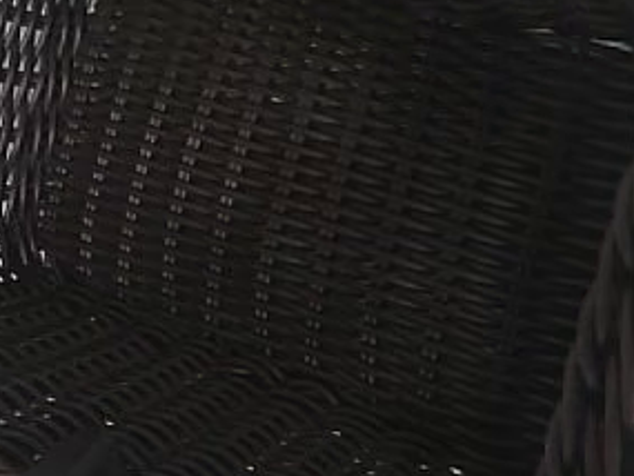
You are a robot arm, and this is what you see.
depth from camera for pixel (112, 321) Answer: Maybe 39.8cm.
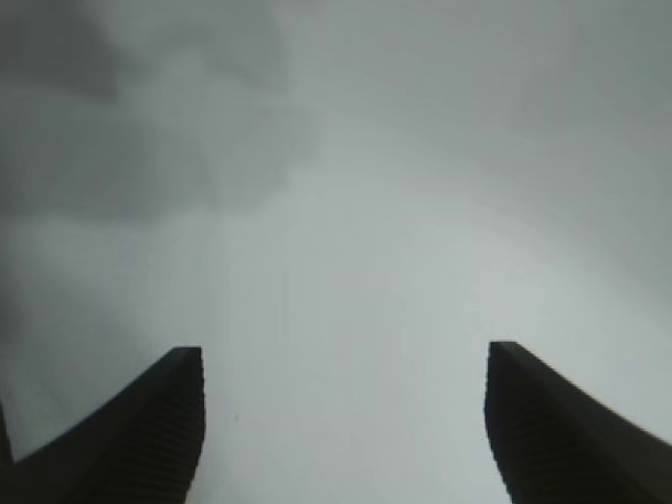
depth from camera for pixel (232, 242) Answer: Maybe 27.8cm.
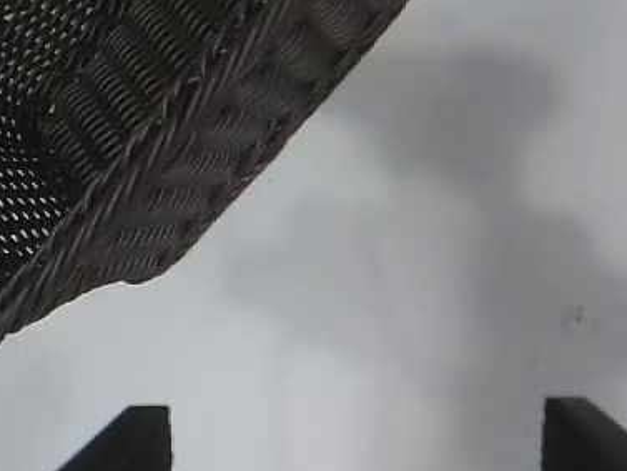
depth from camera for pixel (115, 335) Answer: Maybe 42.0cm.
